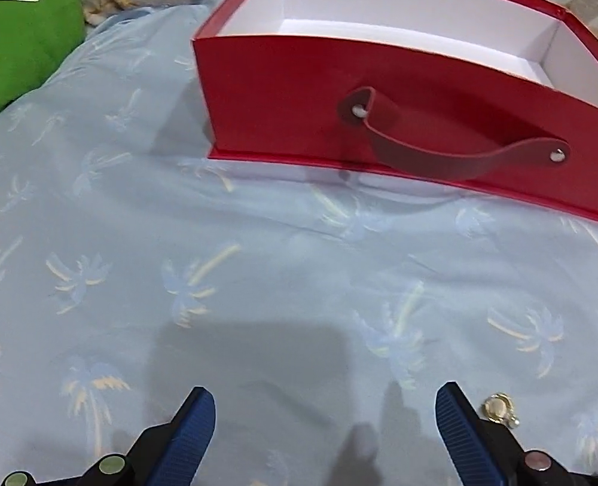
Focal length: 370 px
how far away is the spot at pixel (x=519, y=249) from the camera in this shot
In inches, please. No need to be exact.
8
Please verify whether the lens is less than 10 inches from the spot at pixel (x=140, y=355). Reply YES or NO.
YES.
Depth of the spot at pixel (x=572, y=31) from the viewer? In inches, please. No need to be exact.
11
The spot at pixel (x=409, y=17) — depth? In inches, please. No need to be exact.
14
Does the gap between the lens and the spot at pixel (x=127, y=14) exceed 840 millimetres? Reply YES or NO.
NO.
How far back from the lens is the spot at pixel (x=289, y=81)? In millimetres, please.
193
